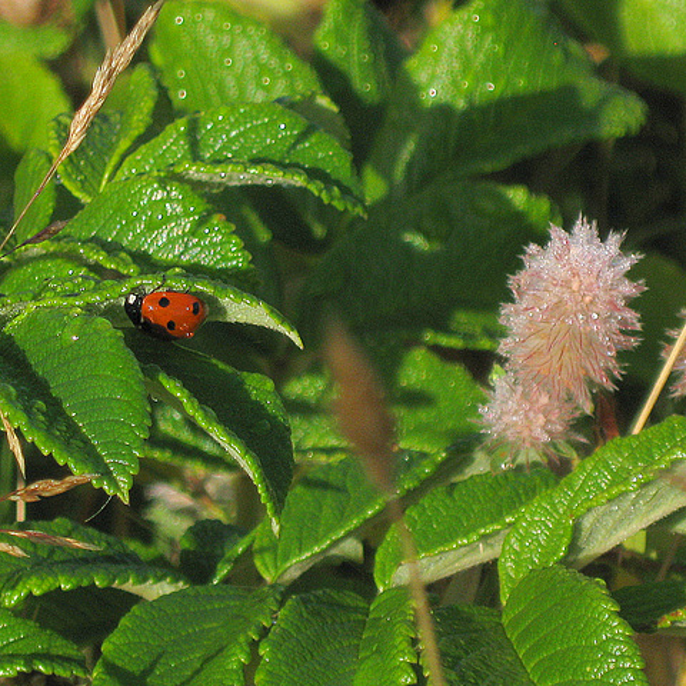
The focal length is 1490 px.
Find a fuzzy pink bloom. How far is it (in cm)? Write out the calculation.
Pixel: (570, 315)
Edges: (552, 396), (590, 223)
Span in the image = √((590 − 552)² + (396 − 223)²) = 177 px
True span ≈ 1.6 cm
Depth = focal length × true span ÷ span in the image = 1490 × 1.6 ÷ 177 = 13.5 cm
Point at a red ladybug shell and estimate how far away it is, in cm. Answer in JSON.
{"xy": [166, 313], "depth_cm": 13.6}
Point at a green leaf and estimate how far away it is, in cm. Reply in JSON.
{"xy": [643, 490], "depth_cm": 13.2}
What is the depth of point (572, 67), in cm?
17.4
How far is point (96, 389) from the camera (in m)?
0.123
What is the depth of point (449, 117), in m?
0.173
